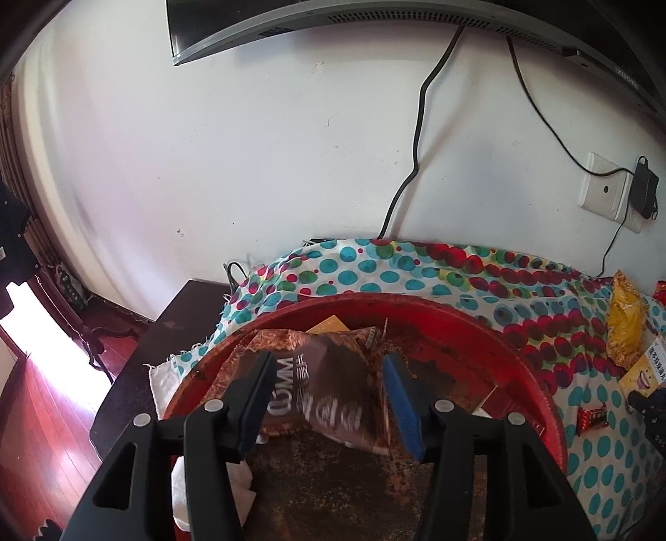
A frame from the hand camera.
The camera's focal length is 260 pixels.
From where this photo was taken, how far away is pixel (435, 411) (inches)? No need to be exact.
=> Approx. 3 in.
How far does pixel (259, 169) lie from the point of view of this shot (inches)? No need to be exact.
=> Approx. 14 in.
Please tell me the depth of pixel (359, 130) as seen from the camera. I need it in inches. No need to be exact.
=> Approx. 11 in.
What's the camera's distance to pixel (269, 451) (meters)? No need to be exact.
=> Approx. 0.17 m.
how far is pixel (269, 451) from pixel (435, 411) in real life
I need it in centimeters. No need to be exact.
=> Approx. 16 cm.
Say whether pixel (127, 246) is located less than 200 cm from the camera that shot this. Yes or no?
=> Yes.
